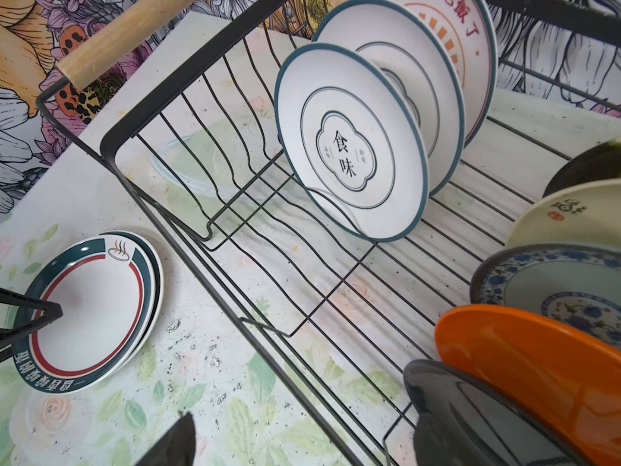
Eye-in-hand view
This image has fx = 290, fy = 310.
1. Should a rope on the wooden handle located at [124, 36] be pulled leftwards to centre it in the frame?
no
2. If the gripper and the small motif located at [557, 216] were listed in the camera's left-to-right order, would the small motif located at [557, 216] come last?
yes
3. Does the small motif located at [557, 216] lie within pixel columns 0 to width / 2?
no
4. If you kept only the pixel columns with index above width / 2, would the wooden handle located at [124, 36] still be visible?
no
